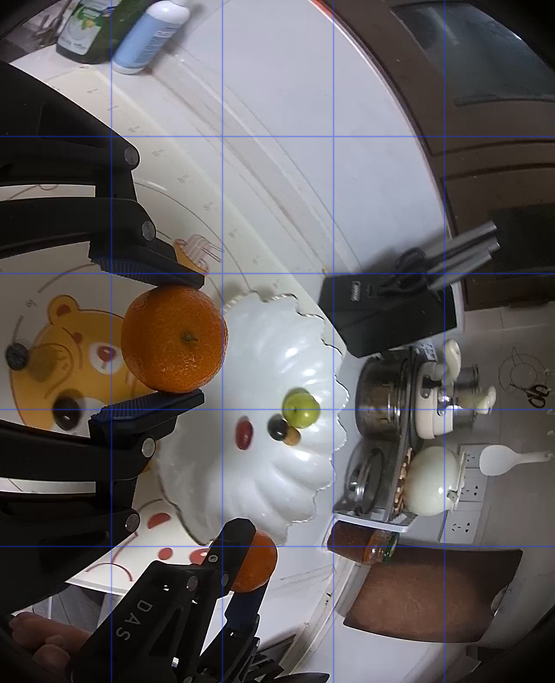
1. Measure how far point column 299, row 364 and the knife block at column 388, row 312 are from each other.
About 16.8 centimeters.
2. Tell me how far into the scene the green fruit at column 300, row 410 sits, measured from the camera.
That's 32.5 centimeters.
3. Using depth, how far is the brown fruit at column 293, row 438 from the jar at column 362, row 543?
They're about 33.4 centimeters apart.
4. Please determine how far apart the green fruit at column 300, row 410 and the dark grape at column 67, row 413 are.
Around 26.3 centimeters.
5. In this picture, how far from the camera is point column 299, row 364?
Its depth is about 35.1 centimeters.
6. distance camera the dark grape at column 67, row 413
15.1 centimeters.
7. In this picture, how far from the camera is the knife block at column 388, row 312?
38.0 centimeters.
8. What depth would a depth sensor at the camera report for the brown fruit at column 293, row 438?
Roughly 32.8 centimeters from the viewpoint.
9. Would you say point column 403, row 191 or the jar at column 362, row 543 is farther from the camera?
The jar at column 362, row 543 is the farther one.
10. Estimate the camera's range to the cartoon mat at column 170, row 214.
Estimated at 25.5 centimeters.
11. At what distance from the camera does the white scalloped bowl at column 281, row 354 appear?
The white scalloped bowl at column 281, row 354 sits about 34.0 centimeters away.
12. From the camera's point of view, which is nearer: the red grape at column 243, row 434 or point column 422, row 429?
the red grape at column 243, row 434
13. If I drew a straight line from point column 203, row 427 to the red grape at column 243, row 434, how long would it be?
Around 4.9 centimeters.
